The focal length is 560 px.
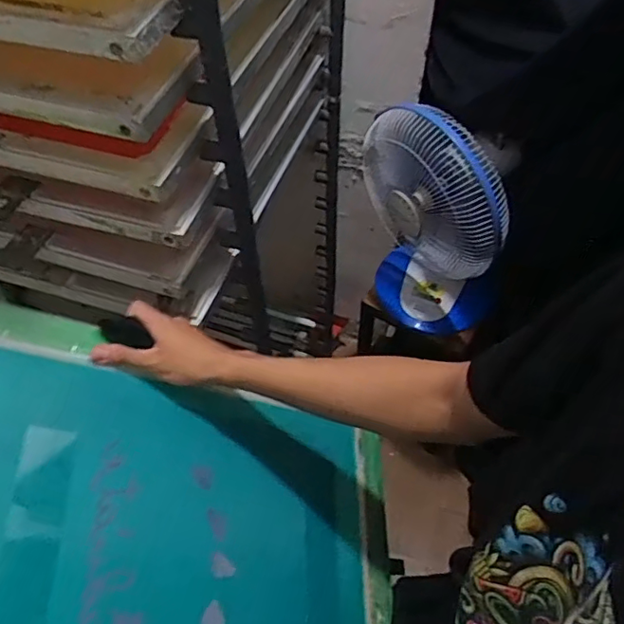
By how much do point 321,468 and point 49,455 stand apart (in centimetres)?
31.4

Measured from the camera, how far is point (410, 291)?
4.285 ft

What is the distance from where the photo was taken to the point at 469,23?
1075 mm

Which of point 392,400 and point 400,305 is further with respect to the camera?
point 400,305

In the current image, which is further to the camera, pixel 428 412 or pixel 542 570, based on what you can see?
pixel 428 412

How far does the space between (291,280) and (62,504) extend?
1.130 metres

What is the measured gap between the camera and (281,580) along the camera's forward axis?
591mm

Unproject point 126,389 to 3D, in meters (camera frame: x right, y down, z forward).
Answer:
(-0.193, 0.081, 0.585)

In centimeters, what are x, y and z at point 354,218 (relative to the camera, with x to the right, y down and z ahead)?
(11.4, -25.3, 151.8)

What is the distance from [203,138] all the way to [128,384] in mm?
314

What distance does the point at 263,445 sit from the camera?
2.142 feet

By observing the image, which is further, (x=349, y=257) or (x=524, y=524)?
(x=349, y=257)

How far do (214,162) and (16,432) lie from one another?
392 millimetres

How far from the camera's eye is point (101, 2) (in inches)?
23.79

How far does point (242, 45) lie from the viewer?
104.6 centimetres

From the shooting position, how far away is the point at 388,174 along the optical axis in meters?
1.008

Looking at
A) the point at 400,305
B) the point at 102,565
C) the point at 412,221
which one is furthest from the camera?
the point at 400,305

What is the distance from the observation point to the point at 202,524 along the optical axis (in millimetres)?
566

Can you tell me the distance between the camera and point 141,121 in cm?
54.7

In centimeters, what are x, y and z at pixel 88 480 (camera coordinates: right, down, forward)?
(-20.9, 15.7, 52.4)

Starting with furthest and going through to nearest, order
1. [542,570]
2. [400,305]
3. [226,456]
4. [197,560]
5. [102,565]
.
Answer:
[400,305] → [226,456] → [197,560] → [102,565] → [542,570]

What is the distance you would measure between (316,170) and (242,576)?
37.04 inches

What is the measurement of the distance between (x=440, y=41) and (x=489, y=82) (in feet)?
0.409
